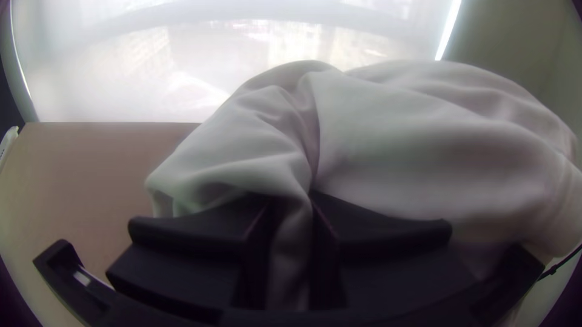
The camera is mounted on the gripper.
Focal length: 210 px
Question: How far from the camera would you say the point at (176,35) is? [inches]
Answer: Looks like 16.9 inches.

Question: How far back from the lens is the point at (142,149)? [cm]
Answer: 29.4 centimetres from the camera.

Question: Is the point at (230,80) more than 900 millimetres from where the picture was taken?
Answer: No.

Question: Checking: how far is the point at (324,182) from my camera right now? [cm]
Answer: 10.6 centimetres.

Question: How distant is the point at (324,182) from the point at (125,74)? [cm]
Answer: Somewhere around 70.3 centimetres.

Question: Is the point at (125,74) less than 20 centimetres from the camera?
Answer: No.

